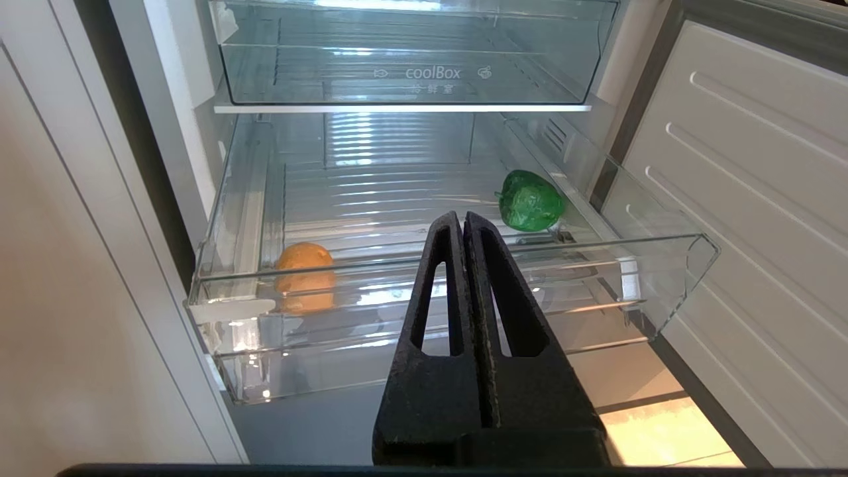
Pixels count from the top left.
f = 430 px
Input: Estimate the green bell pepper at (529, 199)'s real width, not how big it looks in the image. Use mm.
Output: I'd say 88 mm.
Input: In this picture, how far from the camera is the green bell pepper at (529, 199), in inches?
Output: Approximately 22 in.
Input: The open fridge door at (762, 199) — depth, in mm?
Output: Somewhere near 368 mm.
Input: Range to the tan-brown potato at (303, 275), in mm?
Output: 318 mm.
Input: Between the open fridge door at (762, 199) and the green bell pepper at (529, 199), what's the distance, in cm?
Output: Estimated: 24 cm.
